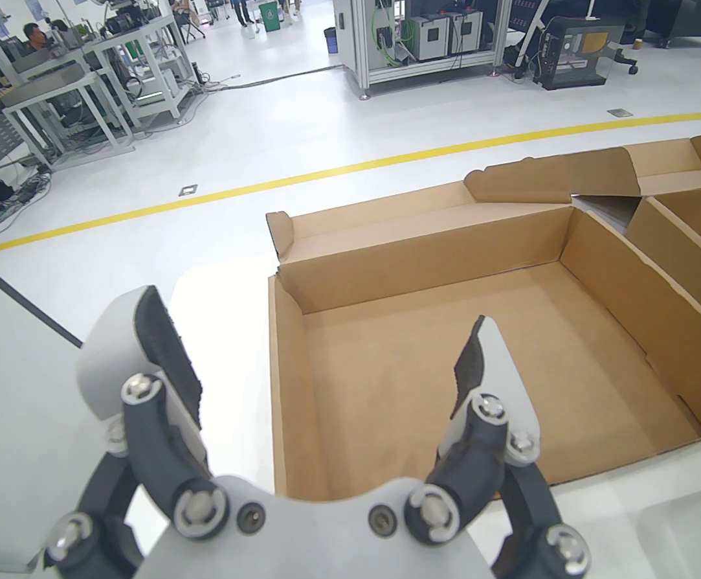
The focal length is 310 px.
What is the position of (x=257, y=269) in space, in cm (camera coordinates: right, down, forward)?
(-12.6, -2.8, 41.7)

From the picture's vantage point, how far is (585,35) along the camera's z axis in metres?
2.40

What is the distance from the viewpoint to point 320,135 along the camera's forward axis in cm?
245.9

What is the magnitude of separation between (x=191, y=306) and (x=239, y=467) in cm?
21.6

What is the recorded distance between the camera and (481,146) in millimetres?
2058

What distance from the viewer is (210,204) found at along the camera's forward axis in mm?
1953

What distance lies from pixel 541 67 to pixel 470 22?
68.0 centimetres

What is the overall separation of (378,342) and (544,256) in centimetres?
20.9

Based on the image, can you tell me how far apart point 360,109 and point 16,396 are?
9.662ft

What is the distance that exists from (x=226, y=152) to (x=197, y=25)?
4.26m

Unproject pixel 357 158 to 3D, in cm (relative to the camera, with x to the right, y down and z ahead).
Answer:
(4.6, -87.3, 212.2)

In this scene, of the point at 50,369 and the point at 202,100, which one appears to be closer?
the point at 50,369

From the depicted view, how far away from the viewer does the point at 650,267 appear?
0.26m

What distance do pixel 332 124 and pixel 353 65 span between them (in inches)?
28.13

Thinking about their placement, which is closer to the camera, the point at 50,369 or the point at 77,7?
the point at 50,369

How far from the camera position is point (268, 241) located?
1.63 m

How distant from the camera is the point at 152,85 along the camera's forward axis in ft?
9.82

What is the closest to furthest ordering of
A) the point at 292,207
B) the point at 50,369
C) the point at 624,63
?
the point at 50,369 → the point at 292,207 → the point at 624,63

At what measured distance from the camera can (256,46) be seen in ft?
15.08

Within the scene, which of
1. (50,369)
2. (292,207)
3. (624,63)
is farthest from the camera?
(624,63)

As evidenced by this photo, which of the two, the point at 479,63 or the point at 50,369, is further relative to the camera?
the point at 479,63

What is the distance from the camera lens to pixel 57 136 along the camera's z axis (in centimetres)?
301.7

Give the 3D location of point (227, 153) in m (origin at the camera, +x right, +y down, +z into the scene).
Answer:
(-0.999, -1.110, 2.462)
